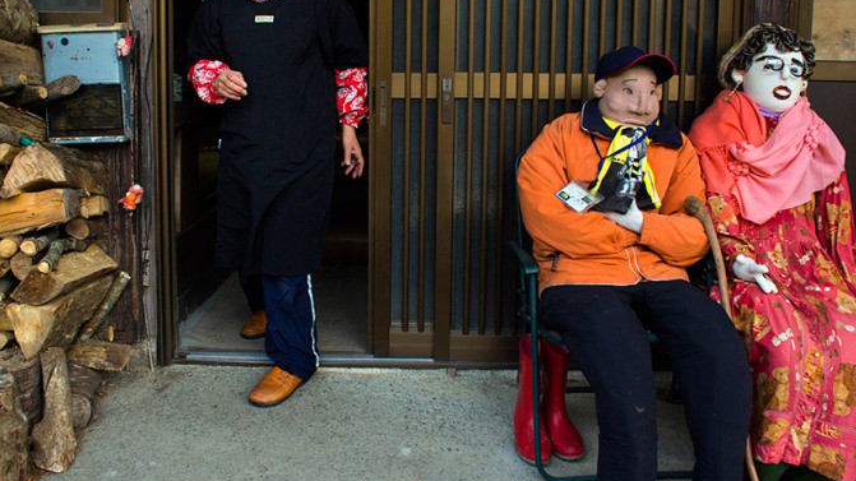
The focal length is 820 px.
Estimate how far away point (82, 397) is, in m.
3.284
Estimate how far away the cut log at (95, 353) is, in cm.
346.7
